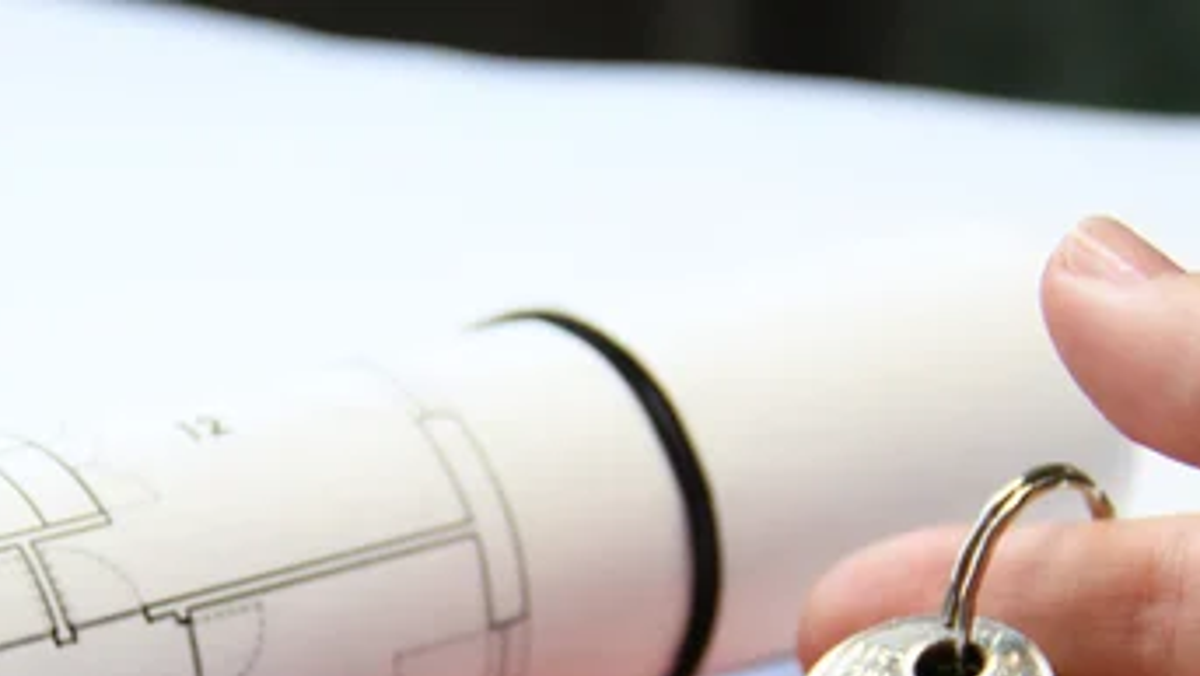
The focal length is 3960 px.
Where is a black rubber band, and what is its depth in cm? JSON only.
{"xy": [680, 471], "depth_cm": 39.7}
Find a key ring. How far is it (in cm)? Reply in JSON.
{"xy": [991, 534], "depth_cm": 36.3}
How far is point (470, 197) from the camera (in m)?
0.533
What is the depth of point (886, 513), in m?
0.408
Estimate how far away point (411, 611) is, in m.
0.382
